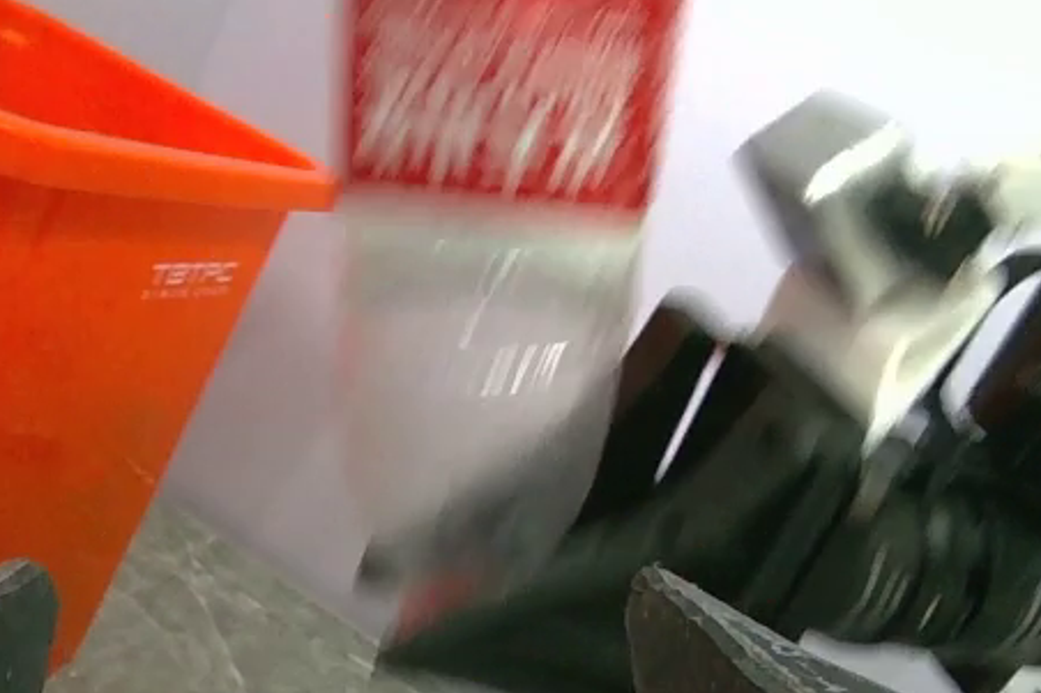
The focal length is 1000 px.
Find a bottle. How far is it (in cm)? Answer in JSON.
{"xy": [512, 1], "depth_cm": 17.3}
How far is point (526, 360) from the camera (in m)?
0.211
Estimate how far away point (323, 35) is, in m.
0.870
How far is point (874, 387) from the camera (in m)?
0.231
